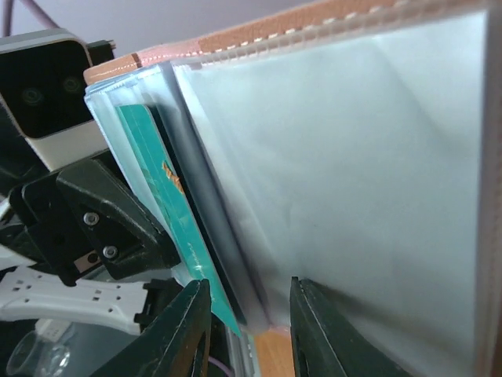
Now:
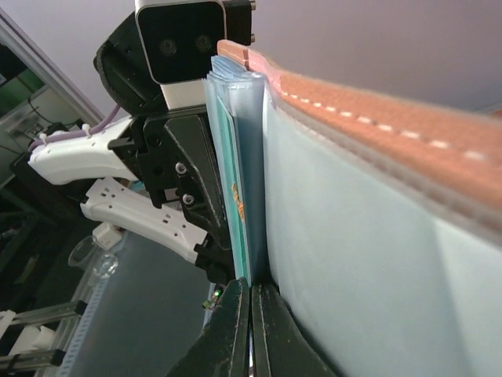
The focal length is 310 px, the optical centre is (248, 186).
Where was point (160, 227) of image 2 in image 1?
[91, 307]
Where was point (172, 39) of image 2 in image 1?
moved
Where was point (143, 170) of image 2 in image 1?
moved
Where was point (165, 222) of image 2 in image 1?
[96, 300]
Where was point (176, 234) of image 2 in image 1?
[110, 309]
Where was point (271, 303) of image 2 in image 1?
on the gripper
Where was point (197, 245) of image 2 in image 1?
[136, 315]
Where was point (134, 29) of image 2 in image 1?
out of view
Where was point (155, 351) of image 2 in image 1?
out of view
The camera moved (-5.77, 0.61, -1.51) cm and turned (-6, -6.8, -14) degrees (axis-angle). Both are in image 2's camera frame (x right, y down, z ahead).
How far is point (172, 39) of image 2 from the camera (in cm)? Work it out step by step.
Same point in image 1: it moved, so can't triangulate
Depth: about 15.8 cm
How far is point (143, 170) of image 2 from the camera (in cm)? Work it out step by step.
Same point in image 1: it moved, so can't triangulate
Depth: about 19.8 cm
